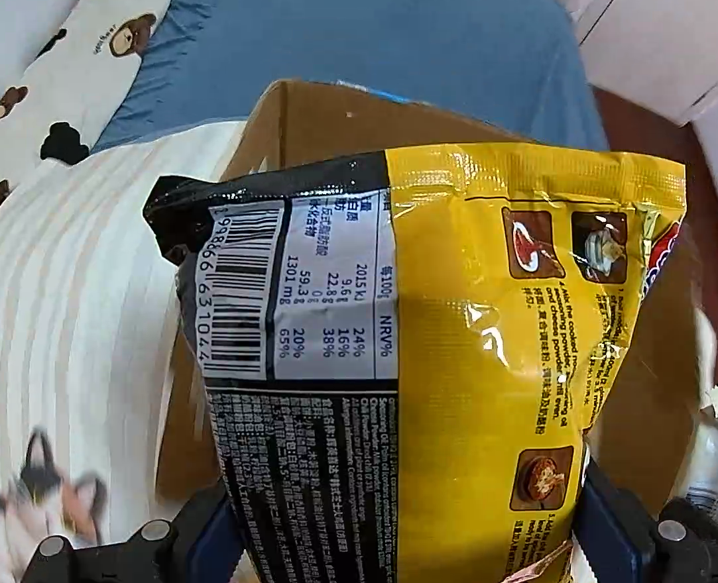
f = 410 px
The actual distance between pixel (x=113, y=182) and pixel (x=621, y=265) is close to 340mm.
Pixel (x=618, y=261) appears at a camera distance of 77mm.
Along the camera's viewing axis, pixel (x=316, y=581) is 79mm out.
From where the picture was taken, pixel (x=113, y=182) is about 280mm away.
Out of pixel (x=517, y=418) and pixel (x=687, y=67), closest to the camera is pixel (x=517, y=418).
